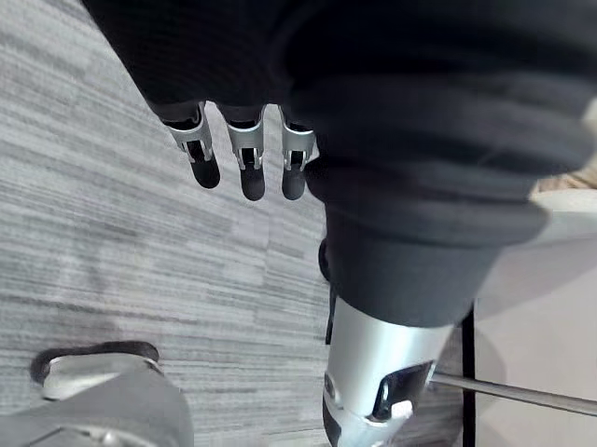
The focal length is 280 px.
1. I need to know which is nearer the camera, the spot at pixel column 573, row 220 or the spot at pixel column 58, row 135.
spot at pixel column 58, row 135
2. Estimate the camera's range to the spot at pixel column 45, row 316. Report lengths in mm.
448
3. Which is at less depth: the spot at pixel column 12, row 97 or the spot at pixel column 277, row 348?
spot at pixel column 12, row 97
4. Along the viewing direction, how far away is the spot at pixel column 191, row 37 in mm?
58
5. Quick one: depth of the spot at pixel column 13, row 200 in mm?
440
